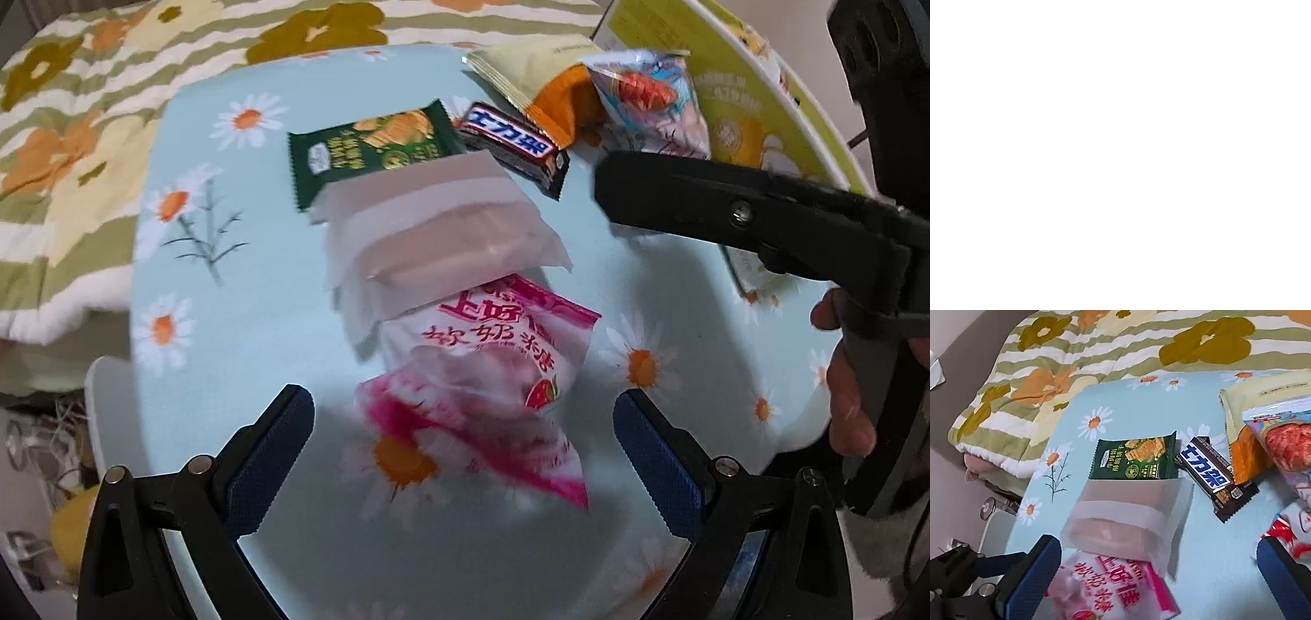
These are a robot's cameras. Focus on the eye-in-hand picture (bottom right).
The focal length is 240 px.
Q1. Taking pixel (x=1248, y=377) as the closer one, how much farther is the flowered striped quilt at (x=1157, y=321)? (Unit: cm) Just the number.
A1. 52.1

Q2. Is it the case that the pink candy bag at (x=1113, y=598) is closer to the camera than pixel (x=1132, y=502)?
A2. Yes.

Q3. does pixel (x=1076, y=317) sit closer to the lens than pixel (x=1198, y=462) does
A3. No.

